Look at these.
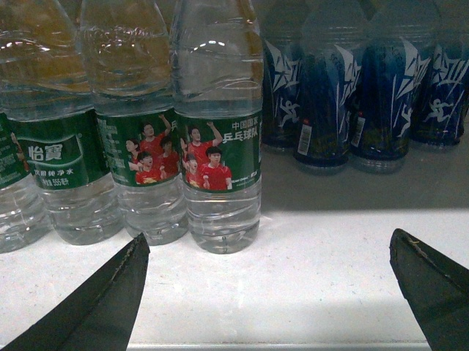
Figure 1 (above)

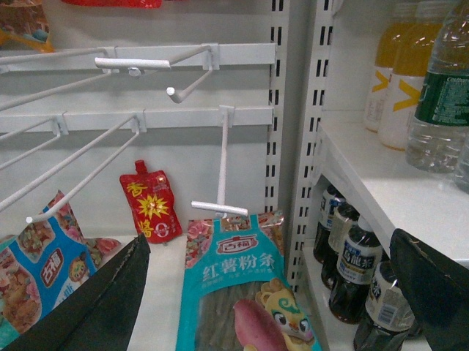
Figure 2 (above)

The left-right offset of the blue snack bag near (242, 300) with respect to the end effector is 0.5 cm to the left.
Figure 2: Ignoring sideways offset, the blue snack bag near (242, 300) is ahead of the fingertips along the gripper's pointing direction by 20.6 cm.
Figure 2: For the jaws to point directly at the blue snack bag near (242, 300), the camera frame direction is down.
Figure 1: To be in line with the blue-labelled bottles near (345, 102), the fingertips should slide 10.7 cm to the right.
